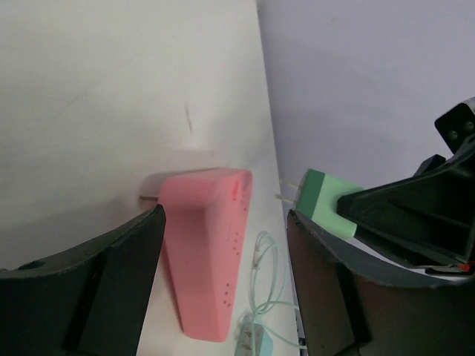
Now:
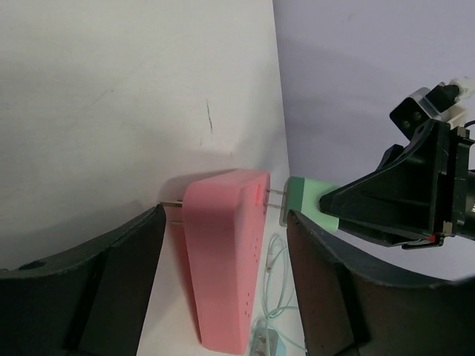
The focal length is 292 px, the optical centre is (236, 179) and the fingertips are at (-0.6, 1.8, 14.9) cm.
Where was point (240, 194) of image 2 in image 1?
[217, 191]
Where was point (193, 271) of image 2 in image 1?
[172, 263]
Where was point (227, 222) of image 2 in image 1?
[205, 217]
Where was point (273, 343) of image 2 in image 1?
[259, 337]
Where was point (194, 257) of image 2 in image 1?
[173, 250]
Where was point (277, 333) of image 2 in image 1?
[262, 327]
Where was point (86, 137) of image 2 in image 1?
[62, 137]
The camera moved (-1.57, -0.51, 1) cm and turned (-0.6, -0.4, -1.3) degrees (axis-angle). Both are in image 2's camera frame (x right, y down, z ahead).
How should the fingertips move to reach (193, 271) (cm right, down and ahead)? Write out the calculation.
In image 1: (172, 263)
Lens distortion: small
With the camera's turn undone = (172, 263) rotated by (0.6, 0.4, 1.3) degrees = (172, 258)
Parallax in x = 172 - 193 = -21 px
Pixels from centre = 172 - 236 = -64 px
Depth = (focal length * move right - pixels from centre * move ahead) / parallax = (292 * (-1.57) - (-64) * 1) / (-21) = (-458.44 - (-64)) / (-21) = -394.44 / (-21) = 18.8 cm
Right of the camera = (x - centre x) * depth / focal length = (193 - 236) * 18.8 / 292 = -2.8 cm
Down from the camera = (y - centre y) * depth / focal length = (271 - 179) * 18.8 / 292 = 5.9 cm
From the fingertips = (right, down, depth) - fingertips = (-2.8, 5.9, 18.8) - (-0.6, 1.8, 14.9) = (-2.2, 4.1, 3.9) cm
Would closing now pinch that exact spot? no
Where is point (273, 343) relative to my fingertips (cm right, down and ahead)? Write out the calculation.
In image 1: (259, 337)
Lens distortion: small
With the camera's turn undone = (259, 337) rotated by (0.6, 0.4, 1.3) degrees = (257, 334)
Parallax in x = 257 - 273 = -16 px
Pixels from centre = 257 - 236 = 21 px
Depth = (focal length * move right - pixels from centre * move ahead) / parallax = (292 * (-1.57) - 21 * 1) / (-16) = (-458.44 - 21) / (-16) = -479.44 / (-16) = 30.0 cm
Right of the camera: about 3.8 cm
Down from the camera: about 17.1 cm
From the fingertips = (right, down, depth) - fingertips = (3.8, 17.1, 30.0) - (-0.6, 1.8, 14.9) = (4.4, 15.3, 15.1) cm
Would closing now pinch that exact spot? no
